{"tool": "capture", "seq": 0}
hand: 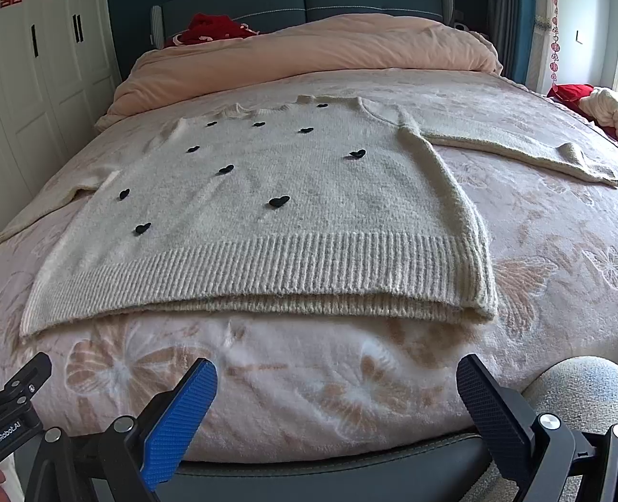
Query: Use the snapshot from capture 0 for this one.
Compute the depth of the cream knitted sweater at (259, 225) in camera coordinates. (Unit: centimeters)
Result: Estimated at 25.1 cm.
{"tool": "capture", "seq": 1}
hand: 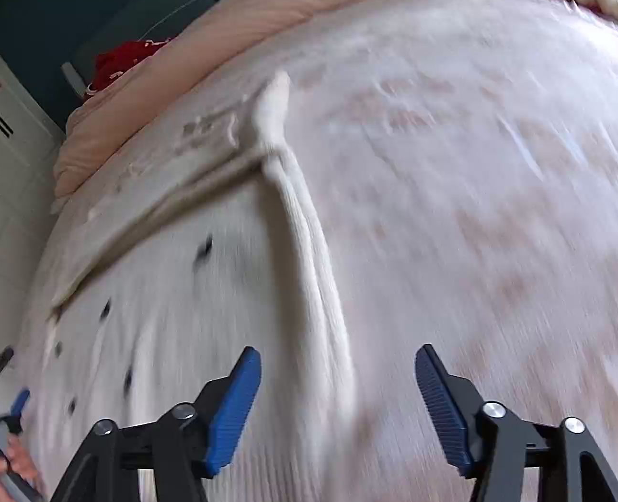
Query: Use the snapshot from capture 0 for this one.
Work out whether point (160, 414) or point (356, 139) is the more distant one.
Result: I think point (356, 139).
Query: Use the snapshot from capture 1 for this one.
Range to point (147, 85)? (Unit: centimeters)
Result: Looks like 73.3 cm.
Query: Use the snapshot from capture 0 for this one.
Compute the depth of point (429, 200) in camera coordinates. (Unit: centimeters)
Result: It's about 25.5 cm away.
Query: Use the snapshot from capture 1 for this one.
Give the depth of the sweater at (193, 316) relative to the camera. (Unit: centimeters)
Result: 20.4 cm from the camera.
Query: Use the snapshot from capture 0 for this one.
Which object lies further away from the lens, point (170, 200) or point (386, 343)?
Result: Point (170, 200) sits farther back.
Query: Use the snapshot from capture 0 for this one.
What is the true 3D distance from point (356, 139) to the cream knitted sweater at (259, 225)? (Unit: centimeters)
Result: 21.3 cm
